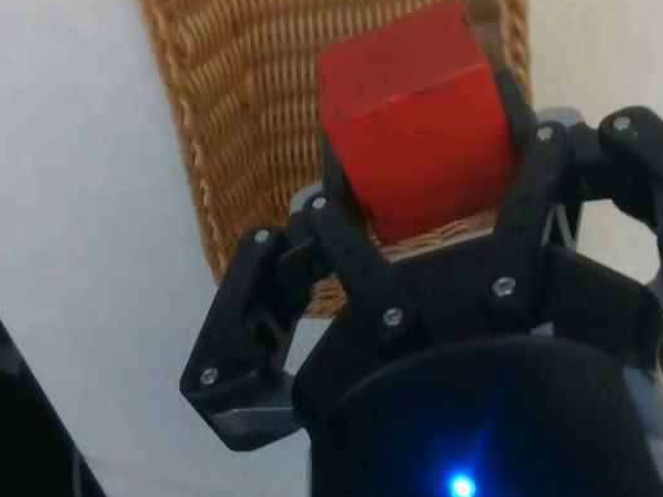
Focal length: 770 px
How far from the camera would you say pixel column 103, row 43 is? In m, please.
0.464 meters.
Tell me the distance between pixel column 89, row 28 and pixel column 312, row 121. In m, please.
0.142 meters.
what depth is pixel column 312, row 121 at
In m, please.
0.458 meters.
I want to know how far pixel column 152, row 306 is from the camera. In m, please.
0.571 meters.
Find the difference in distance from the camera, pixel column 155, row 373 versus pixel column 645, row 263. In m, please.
0.107 meters.
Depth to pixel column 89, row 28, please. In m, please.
0.460 meters.
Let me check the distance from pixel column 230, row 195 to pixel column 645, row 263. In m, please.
0.268 meters.
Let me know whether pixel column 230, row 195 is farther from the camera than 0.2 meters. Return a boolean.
True
